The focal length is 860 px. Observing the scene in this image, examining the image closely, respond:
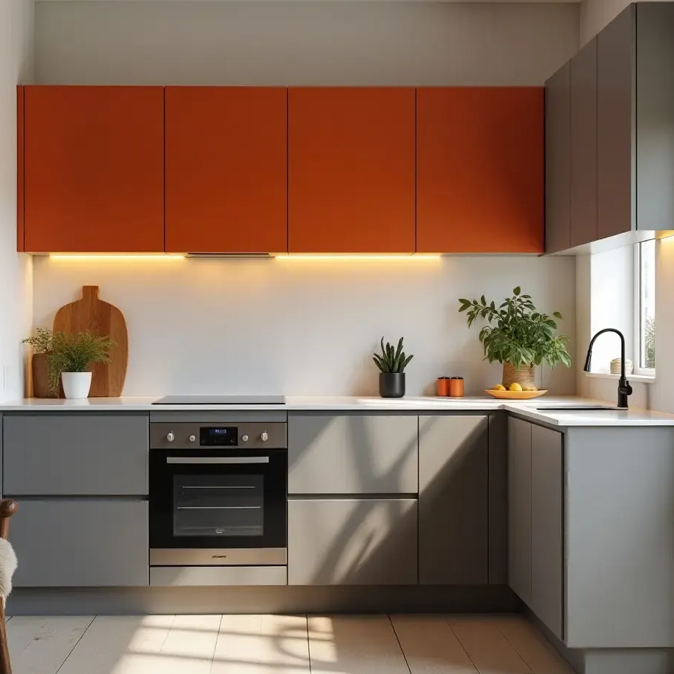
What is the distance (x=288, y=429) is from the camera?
379 cm

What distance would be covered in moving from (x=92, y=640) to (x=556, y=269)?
2803 mm

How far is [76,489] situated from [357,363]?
149cm

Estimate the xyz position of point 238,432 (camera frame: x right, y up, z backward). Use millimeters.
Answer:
(-430, -417, -3772)

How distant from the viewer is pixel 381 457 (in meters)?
3.79

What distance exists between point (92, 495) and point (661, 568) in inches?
91.9

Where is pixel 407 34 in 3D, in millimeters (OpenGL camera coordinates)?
(360, 1552, -4402)

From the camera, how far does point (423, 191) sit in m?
4.07

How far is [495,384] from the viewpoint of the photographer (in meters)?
4.40

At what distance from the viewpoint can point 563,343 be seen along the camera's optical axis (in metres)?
4.14

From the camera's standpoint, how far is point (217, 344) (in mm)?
4369

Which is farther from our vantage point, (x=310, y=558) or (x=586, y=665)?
(x=310, y=558)

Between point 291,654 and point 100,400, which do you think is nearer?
point 291,654

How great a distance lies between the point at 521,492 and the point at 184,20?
2.85 m

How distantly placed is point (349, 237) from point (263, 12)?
4.24 ft

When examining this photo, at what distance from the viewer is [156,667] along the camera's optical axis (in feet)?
10.4

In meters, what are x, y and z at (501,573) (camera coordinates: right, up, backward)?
(0.73, -1.04, -3.78)

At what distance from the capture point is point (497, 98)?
4079mm

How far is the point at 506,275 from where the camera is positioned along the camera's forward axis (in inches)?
174

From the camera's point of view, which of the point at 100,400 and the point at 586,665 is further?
the point at 100,400

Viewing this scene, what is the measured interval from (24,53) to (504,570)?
335 cm
